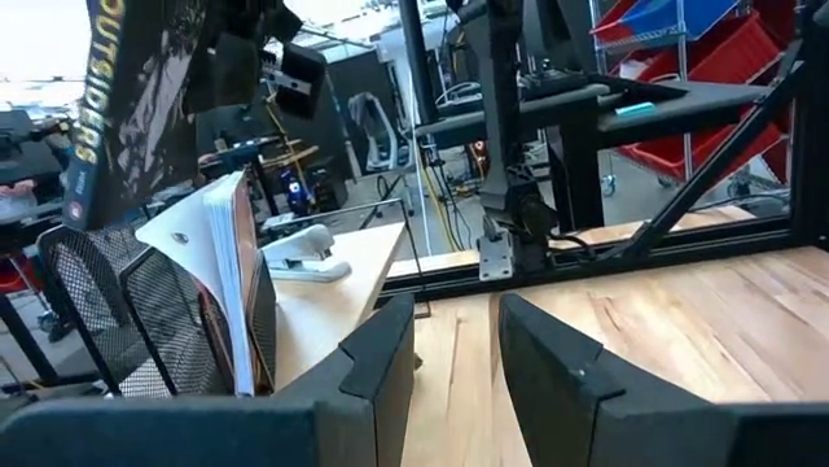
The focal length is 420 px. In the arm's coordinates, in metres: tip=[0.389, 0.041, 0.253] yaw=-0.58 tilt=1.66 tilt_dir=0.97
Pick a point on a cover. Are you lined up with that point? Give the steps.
Cover: at (134, 160)
Going straight down, the gripper lands: below the image
Error right in the image ≈ -0.166 m
Error up in the image ≈ 0.145 m
Image right, in the arm's axes = (cos(yaw), sin(yaw)) = (cos(-0.58), sin(-0.58)) = (0.836, -0.548)
Image up, in the arm's axes = (-sin(yaw), cos(yaw)) = (0.548, 0.836)
Move = error right * image right + error up * image up = -0.166 * (0.836, -0.548) + 0.145 * (0.548, 0.836) = (-0.059, 0.212) m
Goal = tip + move = (0.389, 0.041) + (-0.059, 0.212) = (0.330, 0.253) m
Length of the move = sqrt((-0.059)^2 + 0.212^2) = 0.220 m
Lined up (within 0.02 m)? 0.220 >= 0.02, so no
